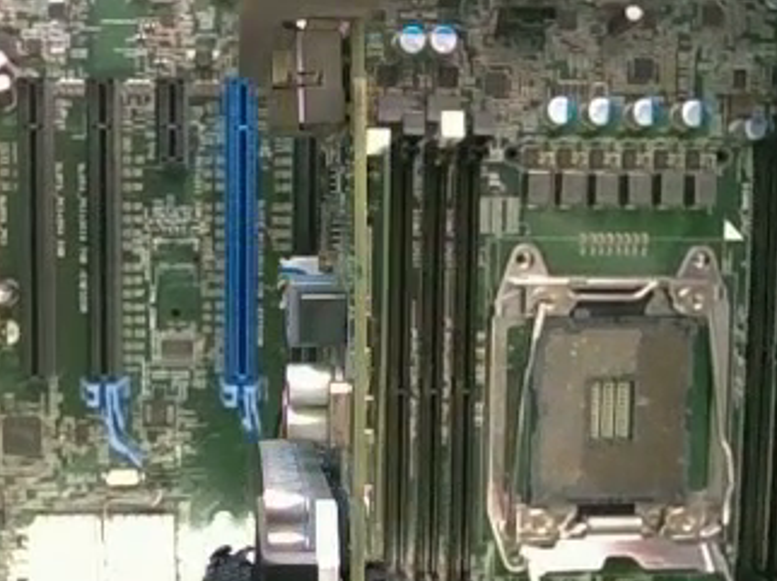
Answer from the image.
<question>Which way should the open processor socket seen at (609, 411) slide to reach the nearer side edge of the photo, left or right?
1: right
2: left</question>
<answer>1</answer>
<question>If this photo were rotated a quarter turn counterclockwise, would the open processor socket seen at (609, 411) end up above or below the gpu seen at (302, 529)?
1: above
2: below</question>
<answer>1</answer>
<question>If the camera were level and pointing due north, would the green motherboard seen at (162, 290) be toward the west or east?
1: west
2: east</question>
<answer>1</answer>
